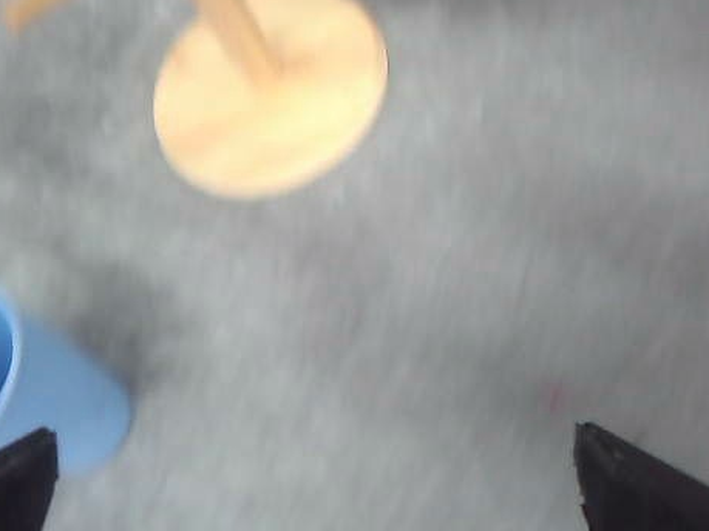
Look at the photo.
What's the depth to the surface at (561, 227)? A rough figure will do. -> The camera is 0.35 m from the surface at (561, 227).
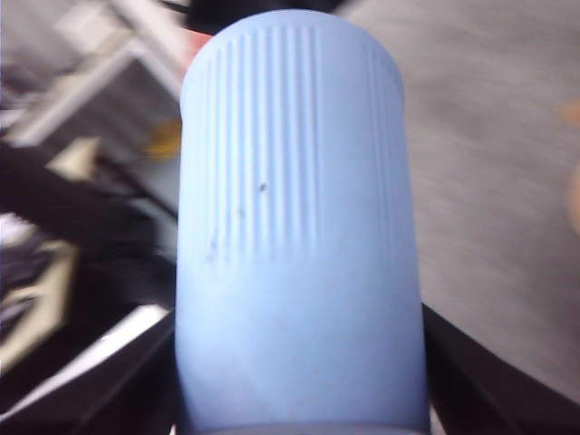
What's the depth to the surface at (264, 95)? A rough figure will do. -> The camera is 0.08 m from the surface at (264, 95).
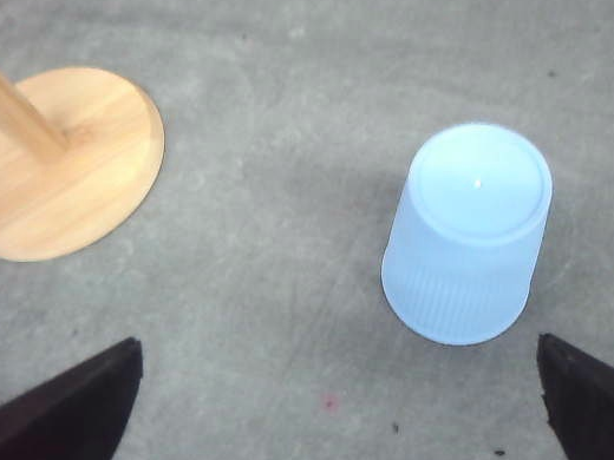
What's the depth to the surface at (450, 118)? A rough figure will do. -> The camera is 0.35 m from the surface at (450, 118).
